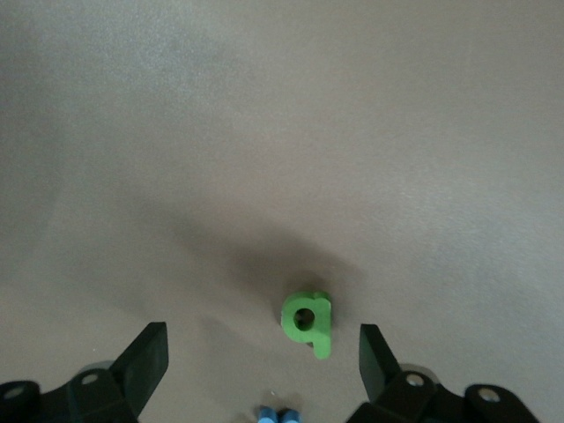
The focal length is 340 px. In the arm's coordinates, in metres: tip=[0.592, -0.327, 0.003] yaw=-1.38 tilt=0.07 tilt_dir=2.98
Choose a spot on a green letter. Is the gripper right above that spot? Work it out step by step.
Green letter: at (308, 322)
Where the gripper would land: (265, 333)
Gap right in the image ≈ 0.022 m
Gap up in the image ≈ 0.008 m
Image right, in the arm's axes = (cos(yaw), sin(yaw)) = (cos(-1.38), sin(-1.38)) = (0.190, -0.982)
Image up, in the arm's axes = (-sin(yaw), cos(yaw)) = (0.982, 0.190)
Move = gap right * image right + gap up * image up = 0.022 * (0.190, -0.982) + 0.008 * (0.982, 0.190) = (0.012, -0.020) m
New position = tip + move = (0.592, -0.327) + (0.012, -0.020) = (0.604, -0.347) m
Length of the move = sqrt(0.012^2 + (-0.020)^2) = 0.023 m
Lined up (within 0.02 m)? 0.023 >= 0.02, so no
